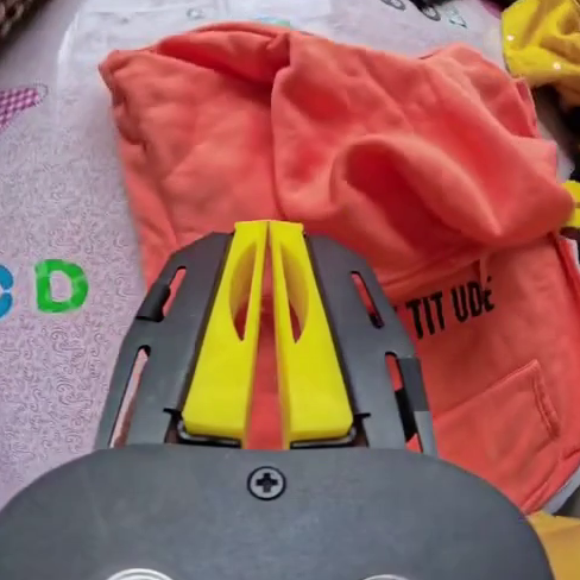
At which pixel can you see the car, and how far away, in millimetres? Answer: I'd need a view that shows the car, and this one doesn't.
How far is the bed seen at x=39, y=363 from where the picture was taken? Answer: Depth: 202 millimeters.
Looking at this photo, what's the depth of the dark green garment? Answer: I can't spot any dark green garment.
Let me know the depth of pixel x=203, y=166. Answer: Close to 224 millimeters.
